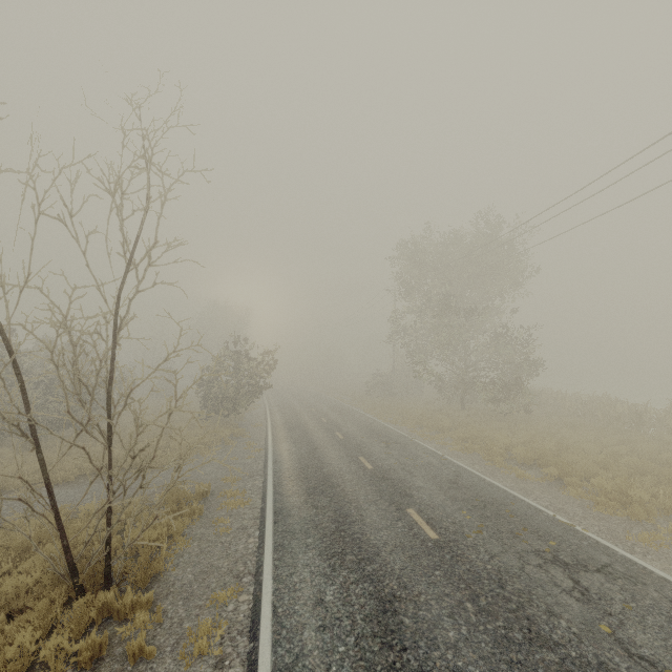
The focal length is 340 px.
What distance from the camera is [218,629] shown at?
208 inches

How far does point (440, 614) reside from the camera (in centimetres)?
521

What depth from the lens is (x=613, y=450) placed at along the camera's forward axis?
43.7ft

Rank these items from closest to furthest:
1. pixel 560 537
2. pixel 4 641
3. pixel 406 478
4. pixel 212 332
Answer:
pixel 4 641 → pixel 560 537 → pixel 406 478 → pixel 212 332

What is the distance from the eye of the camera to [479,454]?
14.9 metres

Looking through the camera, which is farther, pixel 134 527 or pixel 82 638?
pixel 134 527

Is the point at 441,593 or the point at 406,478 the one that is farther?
the point at 406,478

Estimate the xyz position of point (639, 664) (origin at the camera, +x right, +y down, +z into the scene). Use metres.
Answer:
(3.91, 4.22, 4.32)

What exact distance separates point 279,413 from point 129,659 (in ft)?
71.9

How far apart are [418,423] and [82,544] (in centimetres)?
1708

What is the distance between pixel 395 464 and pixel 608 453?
8.63 meters

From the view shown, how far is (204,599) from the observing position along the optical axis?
239 inches

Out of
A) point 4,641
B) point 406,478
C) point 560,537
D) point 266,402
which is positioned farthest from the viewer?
point 266,402

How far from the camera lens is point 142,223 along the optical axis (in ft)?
20.5

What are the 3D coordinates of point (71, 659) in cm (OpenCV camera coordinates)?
(-364, 446, 463)

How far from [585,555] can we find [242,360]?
66.2 ft

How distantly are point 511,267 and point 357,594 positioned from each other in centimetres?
2229

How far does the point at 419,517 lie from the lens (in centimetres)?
843

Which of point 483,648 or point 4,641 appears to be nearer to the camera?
point 483,648

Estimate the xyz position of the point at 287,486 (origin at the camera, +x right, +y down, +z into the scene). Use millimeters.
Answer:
(-1586, 4894, 10914)

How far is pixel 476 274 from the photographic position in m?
24.4

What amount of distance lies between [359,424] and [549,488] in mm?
11478
